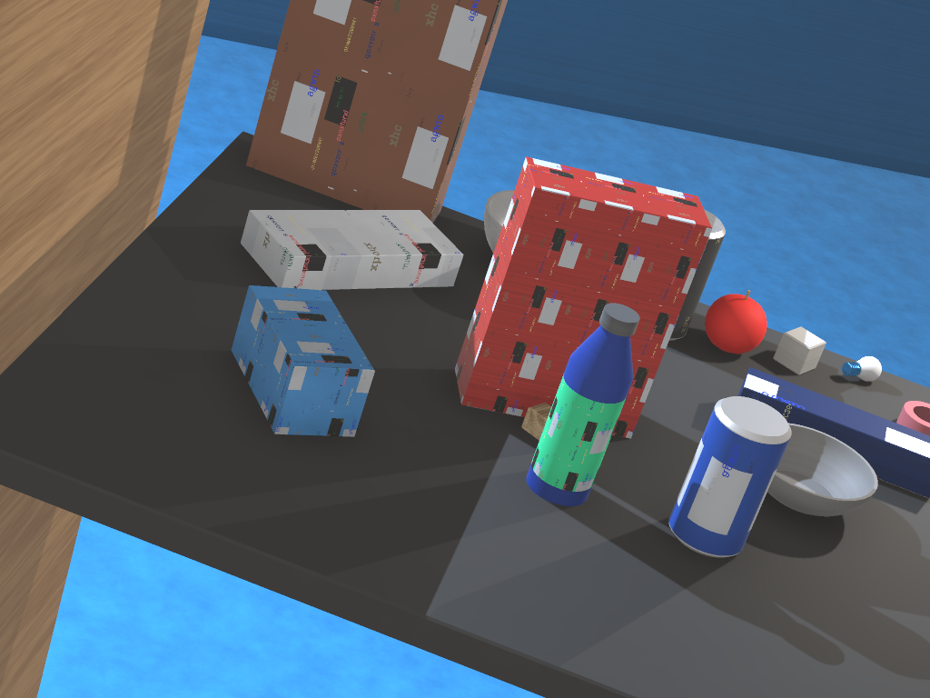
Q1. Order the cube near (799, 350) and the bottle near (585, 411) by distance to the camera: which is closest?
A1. The bottle is the nearer one.

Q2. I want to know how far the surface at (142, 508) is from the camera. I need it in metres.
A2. Approximately 1.6 meters.

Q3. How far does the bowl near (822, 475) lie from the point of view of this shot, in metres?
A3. Approximately 1.9 meters.

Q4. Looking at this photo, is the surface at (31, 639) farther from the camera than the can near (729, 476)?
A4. Yep

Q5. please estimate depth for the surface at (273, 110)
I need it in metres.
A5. The camera is 2.1 meters from the surface at (273, 110).

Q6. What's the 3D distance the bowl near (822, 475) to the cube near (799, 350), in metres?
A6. My estimate is 0.2 meters.

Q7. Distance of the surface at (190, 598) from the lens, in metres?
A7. Looks like 3.1 meters.

